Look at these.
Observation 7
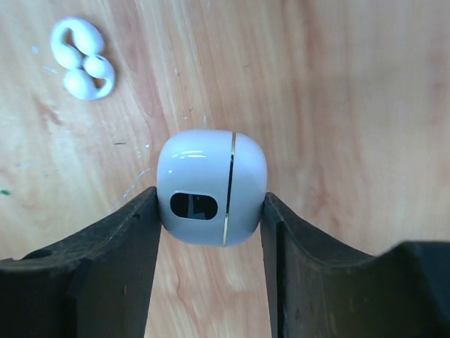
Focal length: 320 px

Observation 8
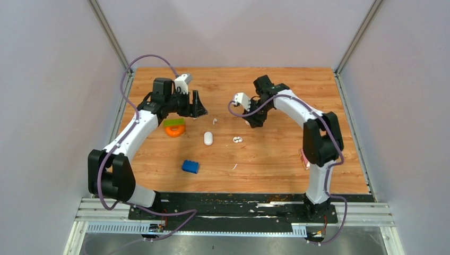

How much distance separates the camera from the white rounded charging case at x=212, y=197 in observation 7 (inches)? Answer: 4.7 inches
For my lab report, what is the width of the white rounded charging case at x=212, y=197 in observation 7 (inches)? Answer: 1.7 inches
